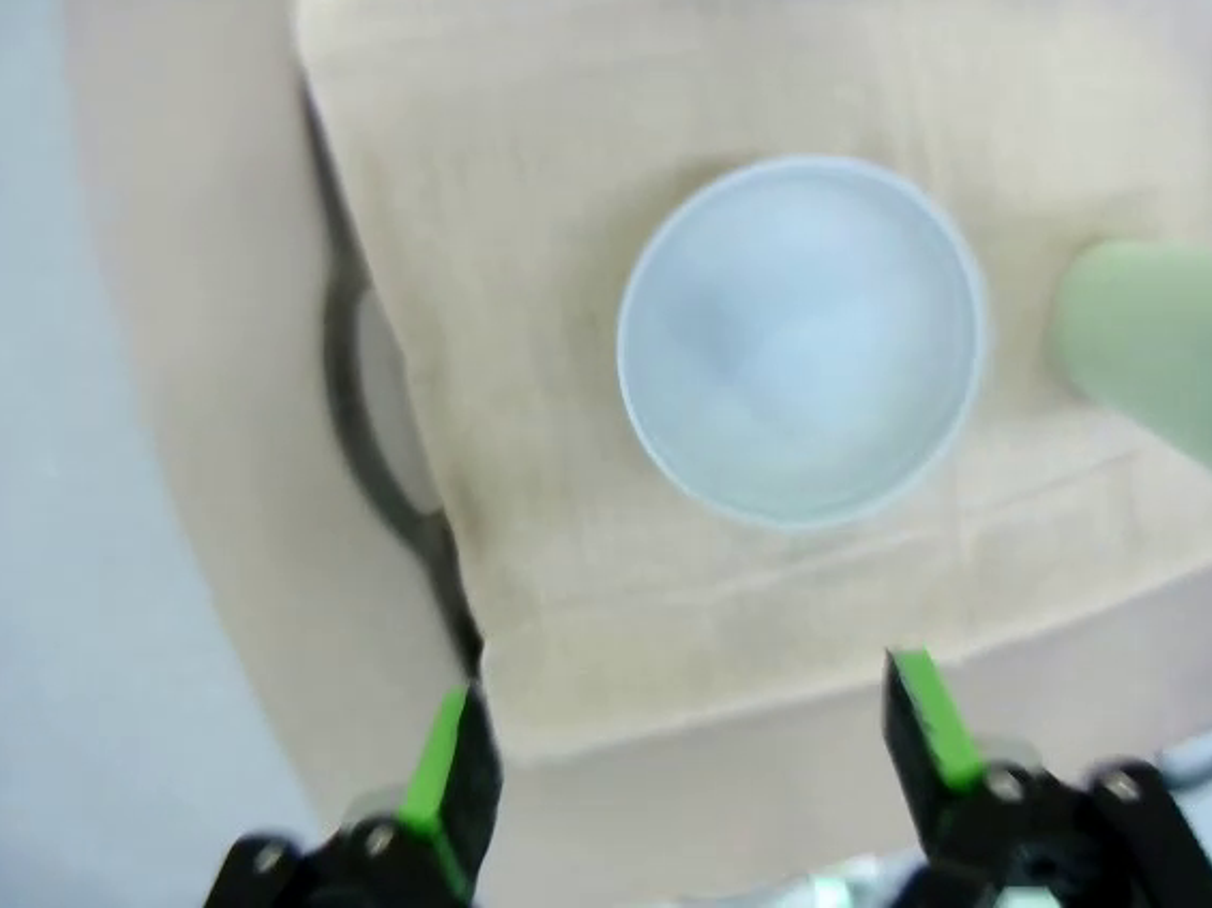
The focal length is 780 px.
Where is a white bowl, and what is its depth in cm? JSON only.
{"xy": [803, 338], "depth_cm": 27.6}
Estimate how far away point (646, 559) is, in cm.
30.8
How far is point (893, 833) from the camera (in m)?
0.388
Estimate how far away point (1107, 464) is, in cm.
32.8
